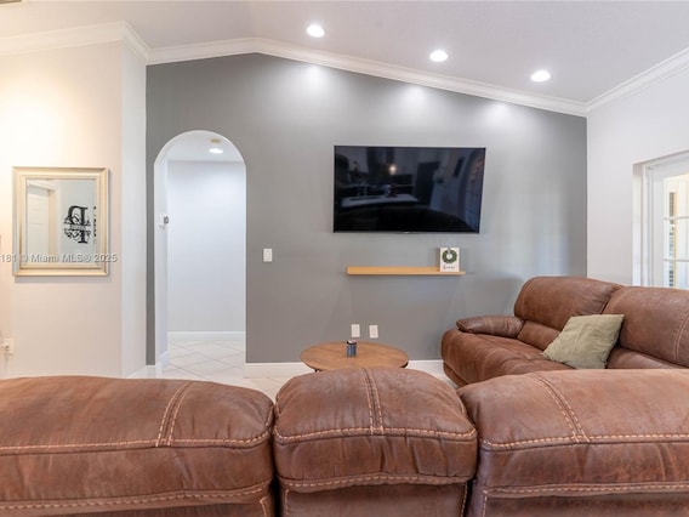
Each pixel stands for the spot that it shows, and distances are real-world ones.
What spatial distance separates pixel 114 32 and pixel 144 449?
363cm

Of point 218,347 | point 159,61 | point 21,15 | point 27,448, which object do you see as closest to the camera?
point 27,448

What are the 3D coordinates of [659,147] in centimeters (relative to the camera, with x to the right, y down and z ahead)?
(265, -93, 305)

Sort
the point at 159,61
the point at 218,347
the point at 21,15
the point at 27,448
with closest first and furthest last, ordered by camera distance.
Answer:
the point at 27,448 < the point at 21,15 < the point at 159,61 < the point at 218,347

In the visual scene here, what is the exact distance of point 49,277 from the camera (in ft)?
10.1

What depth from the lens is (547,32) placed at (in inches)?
108

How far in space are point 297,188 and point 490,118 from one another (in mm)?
2098

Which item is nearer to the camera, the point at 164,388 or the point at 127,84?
the point at 164,388

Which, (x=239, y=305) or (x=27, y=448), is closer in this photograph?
(x=27, y=448)

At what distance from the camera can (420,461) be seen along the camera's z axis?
63 centimetres

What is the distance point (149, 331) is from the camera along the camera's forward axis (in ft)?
11.6

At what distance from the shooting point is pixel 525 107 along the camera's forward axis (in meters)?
3.78

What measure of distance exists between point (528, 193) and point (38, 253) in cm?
454

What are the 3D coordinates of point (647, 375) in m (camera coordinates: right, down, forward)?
(0.62, 0.24, 0.74)

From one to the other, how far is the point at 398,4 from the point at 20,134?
3.18 meters

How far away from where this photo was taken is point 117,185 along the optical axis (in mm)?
3099

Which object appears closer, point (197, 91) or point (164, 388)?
point (164, 388)

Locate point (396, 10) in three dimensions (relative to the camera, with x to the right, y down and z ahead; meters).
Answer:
(0.39, -1.84, 2.73)

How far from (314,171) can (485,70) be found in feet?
6.06

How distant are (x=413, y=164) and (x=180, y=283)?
3463 mm

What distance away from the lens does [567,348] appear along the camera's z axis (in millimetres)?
2483

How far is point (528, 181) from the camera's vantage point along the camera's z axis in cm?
378

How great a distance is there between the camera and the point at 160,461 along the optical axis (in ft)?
2.01
